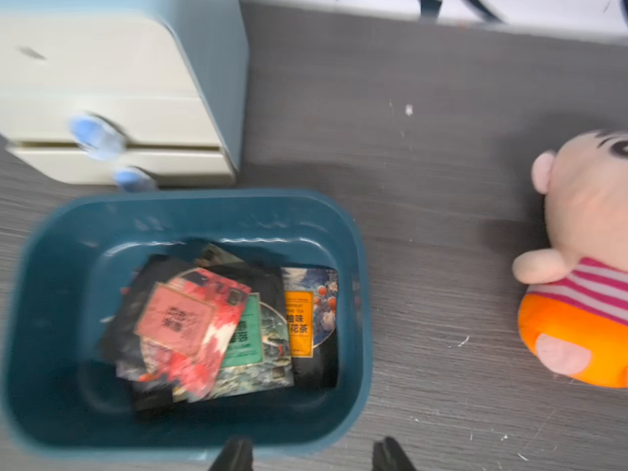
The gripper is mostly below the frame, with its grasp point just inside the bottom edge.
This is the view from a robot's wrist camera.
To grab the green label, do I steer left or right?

left

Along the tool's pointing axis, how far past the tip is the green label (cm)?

13.1 cm

